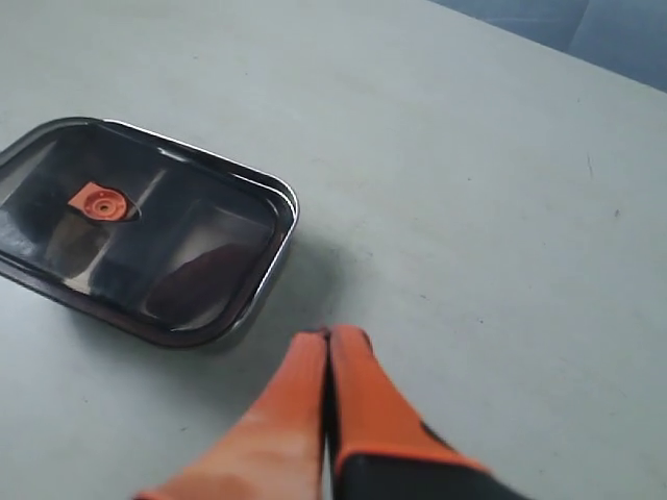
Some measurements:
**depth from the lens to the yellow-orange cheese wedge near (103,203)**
15.5 inches

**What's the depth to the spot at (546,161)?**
20.0 inches

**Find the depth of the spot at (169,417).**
15.1 inches

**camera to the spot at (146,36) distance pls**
23.8 inches

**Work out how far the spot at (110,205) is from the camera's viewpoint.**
15.5 inches

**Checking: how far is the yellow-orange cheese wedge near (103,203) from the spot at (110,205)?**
0.2 inches

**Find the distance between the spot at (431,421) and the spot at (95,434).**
9.7 inches

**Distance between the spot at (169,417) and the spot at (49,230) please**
6.5 inches

